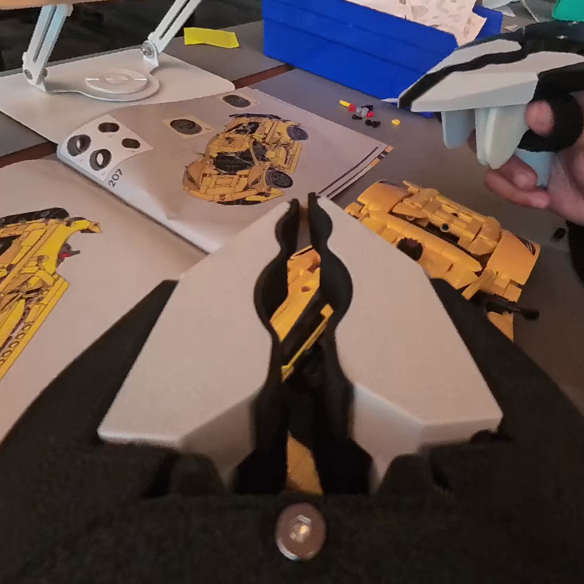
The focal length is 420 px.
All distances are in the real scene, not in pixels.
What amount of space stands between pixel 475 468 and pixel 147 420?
5.0 centimetres

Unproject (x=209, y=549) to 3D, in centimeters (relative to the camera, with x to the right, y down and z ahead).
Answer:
(-0.9, 2.9, 5.3)

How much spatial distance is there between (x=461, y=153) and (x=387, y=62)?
149 millimetres

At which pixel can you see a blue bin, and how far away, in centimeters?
(351,42), 48.4 centimeters

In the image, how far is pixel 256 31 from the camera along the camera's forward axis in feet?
2.125

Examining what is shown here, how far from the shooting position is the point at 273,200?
325mm

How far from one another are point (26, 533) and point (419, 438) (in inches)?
2.13

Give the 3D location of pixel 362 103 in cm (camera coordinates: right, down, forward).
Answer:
(9.1, -24.6, 50.5)

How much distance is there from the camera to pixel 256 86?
494 millimetres

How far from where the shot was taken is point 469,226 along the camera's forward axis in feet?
0.934

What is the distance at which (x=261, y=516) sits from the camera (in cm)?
5.5

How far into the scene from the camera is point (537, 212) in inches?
14.99

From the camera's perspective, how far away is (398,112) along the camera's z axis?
1.640ft

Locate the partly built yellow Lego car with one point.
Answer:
(443, 237)

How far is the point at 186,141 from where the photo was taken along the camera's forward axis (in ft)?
1.177
